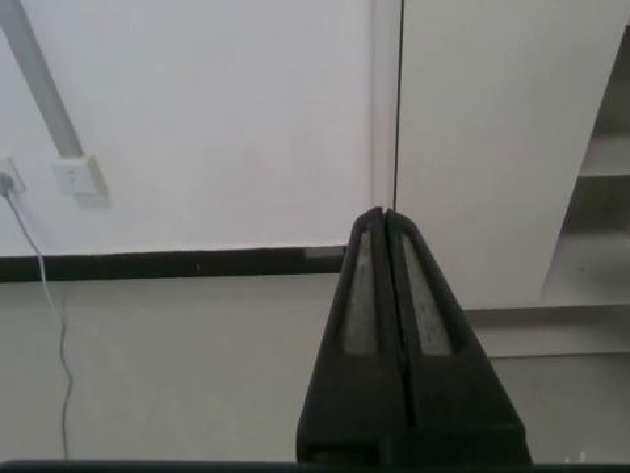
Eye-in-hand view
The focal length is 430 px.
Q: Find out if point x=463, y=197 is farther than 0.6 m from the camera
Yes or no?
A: no
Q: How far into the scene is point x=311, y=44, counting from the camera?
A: 62 cm
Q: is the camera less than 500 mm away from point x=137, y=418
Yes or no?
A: no
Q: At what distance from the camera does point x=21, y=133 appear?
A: 71 cm
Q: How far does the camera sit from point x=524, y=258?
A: 54 cm
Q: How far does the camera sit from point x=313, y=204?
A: 76 cm
